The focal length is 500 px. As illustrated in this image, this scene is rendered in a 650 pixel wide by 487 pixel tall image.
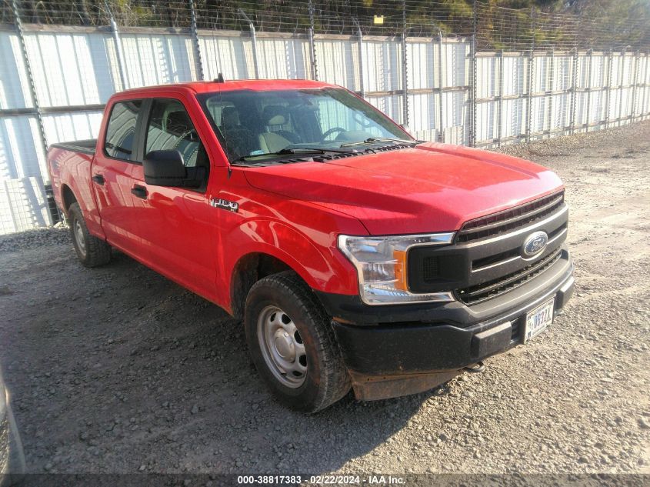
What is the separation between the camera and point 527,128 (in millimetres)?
15969

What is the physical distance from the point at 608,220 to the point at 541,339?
4.04 m

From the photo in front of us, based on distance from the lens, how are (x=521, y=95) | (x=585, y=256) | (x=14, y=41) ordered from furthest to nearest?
(x=521, y=95) → (x=14, y=41) → (x=585, y=256)

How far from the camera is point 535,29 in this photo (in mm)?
15766

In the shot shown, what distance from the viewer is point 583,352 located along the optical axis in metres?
3.61

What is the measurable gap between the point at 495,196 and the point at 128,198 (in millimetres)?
3152

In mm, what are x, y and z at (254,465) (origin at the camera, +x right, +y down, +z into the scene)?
(-382, 1200, 2699)

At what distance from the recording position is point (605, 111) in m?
19.6

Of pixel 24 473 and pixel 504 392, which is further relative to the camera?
pixel 504 392

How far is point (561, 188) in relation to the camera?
3.22 m

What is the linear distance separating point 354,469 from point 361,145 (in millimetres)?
2242

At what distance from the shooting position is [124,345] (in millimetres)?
4098

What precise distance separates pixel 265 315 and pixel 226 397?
26.1 inches

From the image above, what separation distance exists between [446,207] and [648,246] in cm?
453

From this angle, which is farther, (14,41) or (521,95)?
(521,95)

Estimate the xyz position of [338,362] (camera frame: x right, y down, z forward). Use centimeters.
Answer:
(7, 65, 275)

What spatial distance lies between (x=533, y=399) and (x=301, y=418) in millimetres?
1445

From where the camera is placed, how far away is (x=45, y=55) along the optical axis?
25.5 ft

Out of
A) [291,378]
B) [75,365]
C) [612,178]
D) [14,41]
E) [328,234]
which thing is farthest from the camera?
[612,178]

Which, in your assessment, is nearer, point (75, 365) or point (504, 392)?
point (504, 392)

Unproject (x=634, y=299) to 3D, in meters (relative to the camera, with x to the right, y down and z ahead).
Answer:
(2.73, 0.50, 4.41)

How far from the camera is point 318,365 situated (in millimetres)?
2732

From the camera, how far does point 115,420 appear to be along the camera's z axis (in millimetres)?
3113
